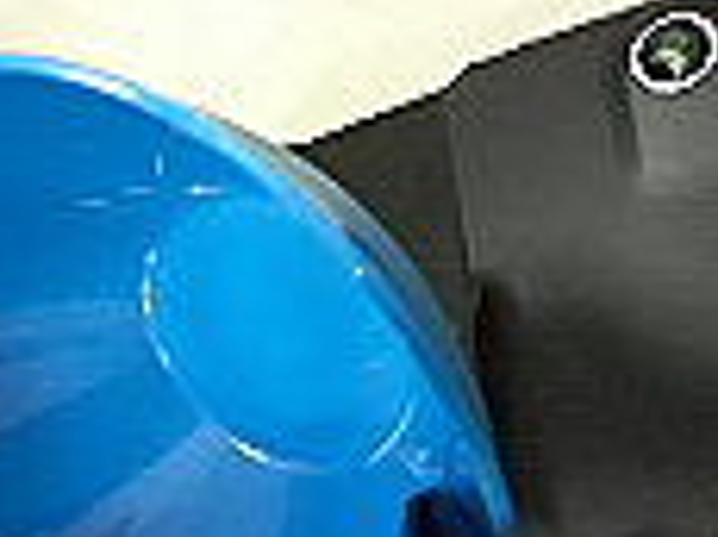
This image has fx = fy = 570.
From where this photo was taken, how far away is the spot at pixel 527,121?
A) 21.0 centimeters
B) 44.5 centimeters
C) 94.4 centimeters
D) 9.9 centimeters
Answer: B
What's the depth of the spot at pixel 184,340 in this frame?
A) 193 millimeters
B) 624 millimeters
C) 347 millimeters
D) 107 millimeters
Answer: A
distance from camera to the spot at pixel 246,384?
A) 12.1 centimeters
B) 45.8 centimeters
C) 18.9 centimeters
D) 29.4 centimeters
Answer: C
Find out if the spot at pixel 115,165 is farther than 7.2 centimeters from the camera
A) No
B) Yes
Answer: B
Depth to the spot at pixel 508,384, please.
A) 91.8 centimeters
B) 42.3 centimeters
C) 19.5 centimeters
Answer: B
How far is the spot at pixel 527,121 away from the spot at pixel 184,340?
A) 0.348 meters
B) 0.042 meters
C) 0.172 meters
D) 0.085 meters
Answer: A
